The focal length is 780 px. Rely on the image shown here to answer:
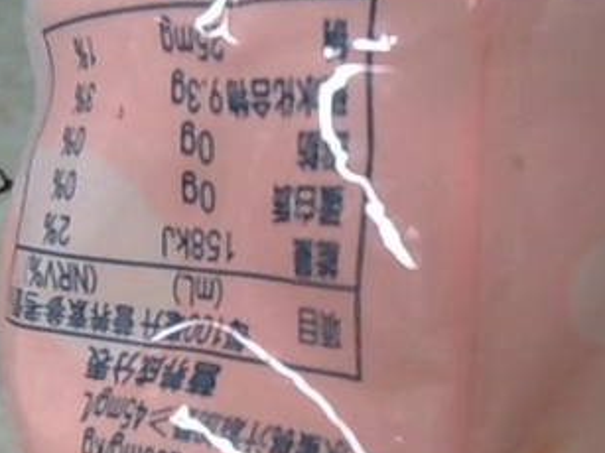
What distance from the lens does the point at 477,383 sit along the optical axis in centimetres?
5.5

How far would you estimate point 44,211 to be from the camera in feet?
0.227

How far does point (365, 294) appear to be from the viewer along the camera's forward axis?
0.185ft

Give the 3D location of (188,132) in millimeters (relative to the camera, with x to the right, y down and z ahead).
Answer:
(-9, -7, 62)

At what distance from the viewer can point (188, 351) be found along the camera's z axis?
61 millimetres

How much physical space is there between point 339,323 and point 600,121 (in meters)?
0.025

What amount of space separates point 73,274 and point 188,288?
12 millimetres

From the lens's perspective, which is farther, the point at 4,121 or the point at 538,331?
the point at 4,121

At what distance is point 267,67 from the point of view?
60 mm

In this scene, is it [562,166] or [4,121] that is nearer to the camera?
[562,166]

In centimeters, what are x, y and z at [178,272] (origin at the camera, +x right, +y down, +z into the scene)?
(-1.0, 0.4, 6.2)

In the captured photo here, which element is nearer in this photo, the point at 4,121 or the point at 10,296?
the point at 10,296

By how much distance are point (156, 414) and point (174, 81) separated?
26 mm

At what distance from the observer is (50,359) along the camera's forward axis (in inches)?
2.64

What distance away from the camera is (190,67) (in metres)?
0.062

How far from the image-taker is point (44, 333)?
2.66 inches

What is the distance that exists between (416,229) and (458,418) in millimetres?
14

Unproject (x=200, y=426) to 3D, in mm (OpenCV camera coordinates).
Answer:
(-8, 16, 59)

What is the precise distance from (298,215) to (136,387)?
0.76 inches

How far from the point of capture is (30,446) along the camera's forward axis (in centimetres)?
6.8
